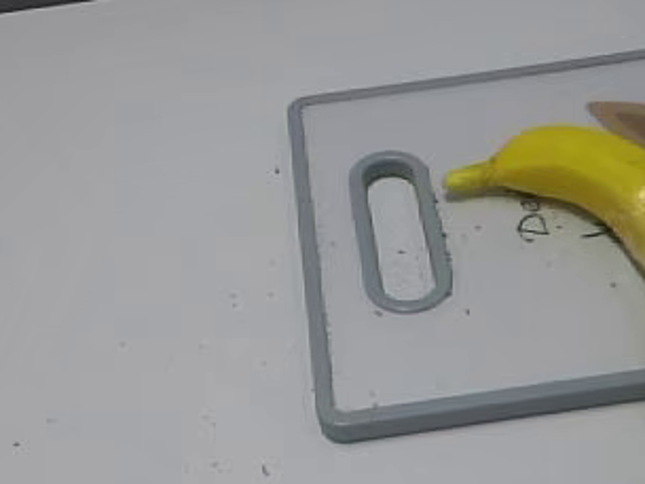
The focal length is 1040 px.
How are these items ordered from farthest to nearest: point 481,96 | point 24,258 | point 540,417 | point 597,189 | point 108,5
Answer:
point 108,5, point 481,96, point 24,258, point 597,189, point 540,417

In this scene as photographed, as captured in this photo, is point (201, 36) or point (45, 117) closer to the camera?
point (45, 117)

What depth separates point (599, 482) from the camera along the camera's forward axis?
1.302 feet

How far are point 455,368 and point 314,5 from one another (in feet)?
1.016

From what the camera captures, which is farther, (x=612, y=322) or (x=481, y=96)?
(x=481, y=96)

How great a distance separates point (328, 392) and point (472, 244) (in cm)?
10.7

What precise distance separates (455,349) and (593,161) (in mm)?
112

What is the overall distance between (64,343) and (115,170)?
0.120m

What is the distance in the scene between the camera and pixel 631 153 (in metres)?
0.477

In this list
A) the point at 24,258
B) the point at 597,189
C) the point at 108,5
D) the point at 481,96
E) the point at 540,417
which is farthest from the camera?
the point at 108,5

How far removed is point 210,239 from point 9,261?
0.325 feet

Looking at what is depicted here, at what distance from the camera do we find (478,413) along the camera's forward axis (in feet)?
1.386

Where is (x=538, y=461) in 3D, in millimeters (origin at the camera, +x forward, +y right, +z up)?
(406, 86, -88)

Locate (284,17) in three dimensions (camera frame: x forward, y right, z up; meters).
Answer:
(0.658, -0.023, 0.138)

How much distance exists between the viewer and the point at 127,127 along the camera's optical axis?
1.946 ft

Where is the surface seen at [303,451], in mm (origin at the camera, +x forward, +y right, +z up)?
(424, -8, -86)

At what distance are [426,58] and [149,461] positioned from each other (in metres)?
0.299

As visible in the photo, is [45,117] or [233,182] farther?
[45,117]

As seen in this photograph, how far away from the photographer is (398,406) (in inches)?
16.81

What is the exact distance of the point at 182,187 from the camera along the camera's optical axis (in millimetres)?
551

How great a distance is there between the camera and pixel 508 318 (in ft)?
1.494

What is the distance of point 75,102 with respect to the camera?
2.017 feet

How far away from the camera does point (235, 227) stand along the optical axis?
1.723 feet
